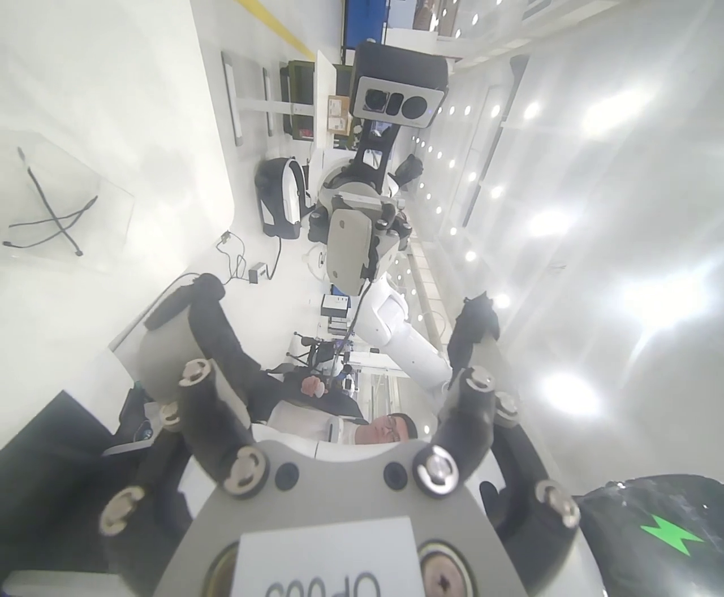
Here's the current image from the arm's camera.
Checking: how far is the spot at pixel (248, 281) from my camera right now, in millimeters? 2240 millimeters or so.
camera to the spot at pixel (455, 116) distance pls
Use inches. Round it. Approximately 236 inches.
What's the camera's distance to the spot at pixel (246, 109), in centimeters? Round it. Estimated at 176 centimeters.
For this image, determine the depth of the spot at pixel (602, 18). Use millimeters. Depth: 3484 millimeters.
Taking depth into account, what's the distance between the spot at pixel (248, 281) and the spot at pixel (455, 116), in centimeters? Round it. My estimate is 656 centimeters.
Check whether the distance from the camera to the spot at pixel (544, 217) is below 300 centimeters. no
